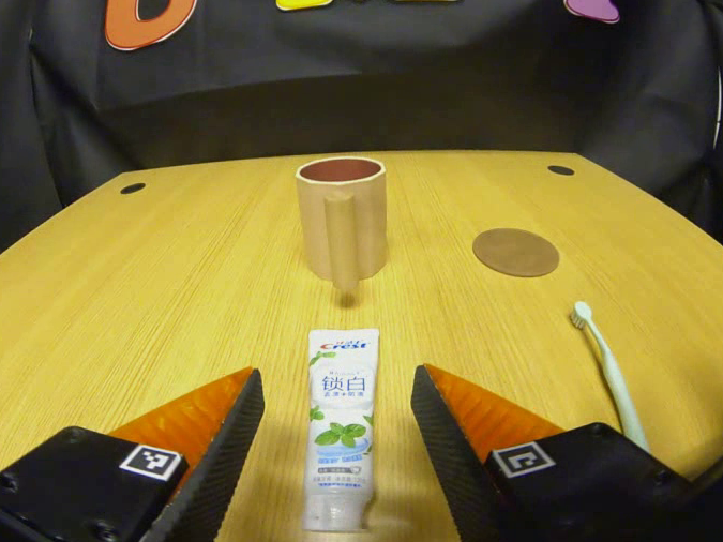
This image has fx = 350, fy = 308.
pixel (89, 241) further from lens than pixel (252, 61)
Answer yes or no.
=> No.
Could you estimate how far pixel (393, 461) is from the camera (cm)?
=> Approximately 15.0 cm.
Which one is deeper in the image, pixel (243, 275) or pixel (280, 439)?
=> Pixel (243, 275) is the more distant one.
Where along the depth axis is pixel (440, 239), counting from the camera (cm)?
=> It's roughly 32.3 cm from the lens.
